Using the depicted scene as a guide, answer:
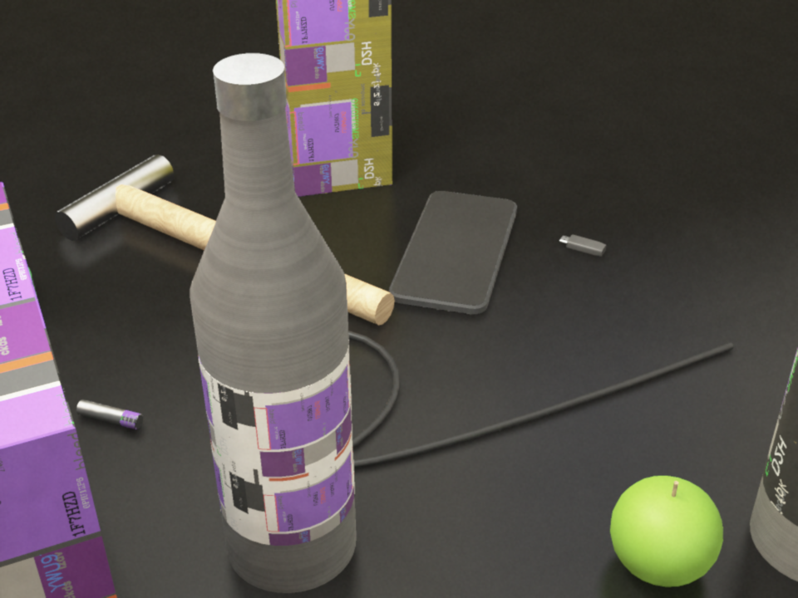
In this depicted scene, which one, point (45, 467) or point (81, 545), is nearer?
point (45, 467)

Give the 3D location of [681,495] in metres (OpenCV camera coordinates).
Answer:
(0.154, 0.107, 0.607)

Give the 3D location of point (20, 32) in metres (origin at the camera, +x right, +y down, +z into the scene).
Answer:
(-0.419, -0.295, 1.233)

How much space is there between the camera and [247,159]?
1.585 feet

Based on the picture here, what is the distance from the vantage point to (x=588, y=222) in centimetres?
92.6

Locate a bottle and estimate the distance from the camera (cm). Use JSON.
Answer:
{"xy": [273, 351], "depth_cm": 51.9}

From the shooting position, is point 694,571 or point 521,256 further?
point 521,256

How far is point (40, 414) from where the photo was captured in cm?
46.4

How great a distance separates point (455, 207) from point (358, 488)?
1.045 feet

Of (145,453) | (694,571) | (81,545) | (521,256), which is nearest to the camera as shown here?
(81,545)

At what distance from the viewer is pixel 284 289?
509mm

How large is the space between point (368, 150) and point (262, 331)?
46.0 cm

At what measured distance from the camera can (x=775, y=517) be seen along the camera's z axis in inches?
24.54

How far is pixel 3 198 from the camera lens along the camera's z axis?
59.9cm

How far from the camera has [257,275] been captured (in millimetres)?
506

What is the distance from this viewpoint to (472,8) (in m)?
1.284

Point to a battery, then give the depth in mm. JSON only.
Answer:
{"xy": [110, 414], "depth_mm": 728}

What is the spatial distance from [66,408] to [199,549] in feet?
0.688

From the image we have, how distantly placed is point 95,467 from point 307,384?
231 mm
